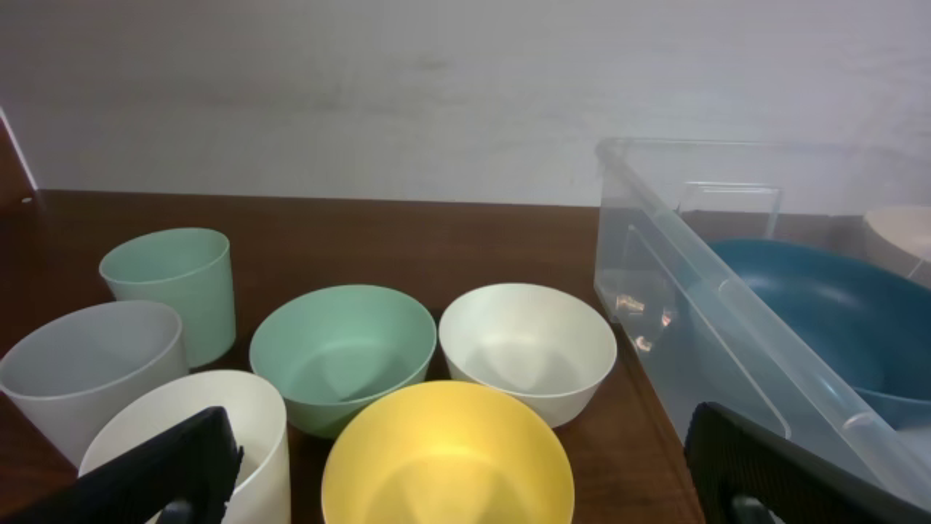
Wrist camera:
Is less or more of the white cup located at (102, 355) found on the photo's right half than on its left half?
less

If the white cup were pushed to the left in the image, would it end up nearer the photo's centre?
no

